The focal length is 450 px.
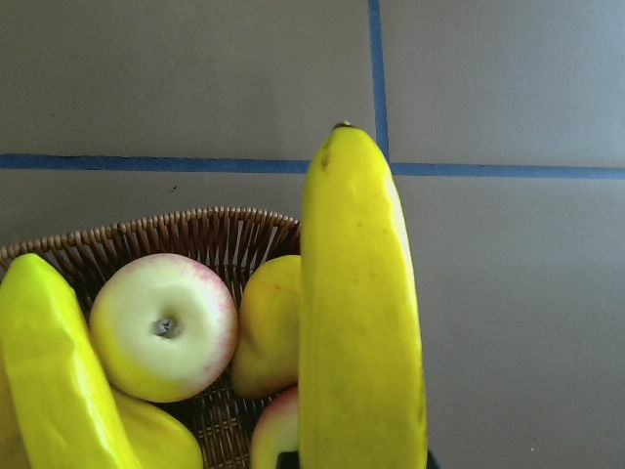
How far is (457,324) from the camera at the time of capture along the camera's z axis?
1.166 feet

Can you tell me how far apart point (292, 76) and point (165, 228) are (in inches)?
6.25

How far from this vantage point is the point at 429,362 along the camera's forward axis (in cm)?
34.6

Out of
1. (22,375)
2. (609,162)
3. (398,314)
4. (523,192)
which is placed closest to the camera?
(398,314)

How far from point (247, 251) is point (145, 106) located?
128 millimetres

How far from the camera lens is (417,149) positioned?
1.202 ft

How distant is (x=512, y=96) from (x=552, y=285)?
168 millimetres

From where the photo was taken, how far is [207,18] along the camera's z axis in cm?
33.8

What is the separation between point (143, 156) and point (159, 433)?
18.3 cm

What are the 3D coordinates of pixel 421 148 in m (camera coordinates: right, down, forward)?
(0.088, -0.069, 0.367)

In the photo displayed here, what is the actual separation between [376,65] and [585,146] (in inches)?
8.18

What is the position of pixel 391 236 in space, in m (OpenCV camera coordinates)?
(0.022, 0.001, 0.127)

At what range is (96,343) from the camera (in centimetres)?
22.5

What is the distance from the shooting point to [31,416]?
18.8 cm

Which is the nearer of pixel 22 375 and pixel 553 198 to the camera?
pixel 22 375

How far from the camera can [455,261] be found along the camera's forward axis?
362 millimetres

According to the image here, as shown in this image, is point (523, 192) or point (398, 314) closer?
point (398, 314)

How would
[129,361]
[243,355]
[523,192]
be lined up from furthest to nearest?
[523,192] → [243,355] → [129,361]

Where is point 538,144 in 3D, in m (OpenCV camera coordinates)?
(0.197, -0.078, 0.396)

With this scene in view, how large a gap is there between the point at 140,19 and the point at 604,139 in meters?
0.410

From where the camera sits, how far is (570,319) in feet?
1.252

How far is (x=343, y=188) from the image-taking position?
132 millimetres
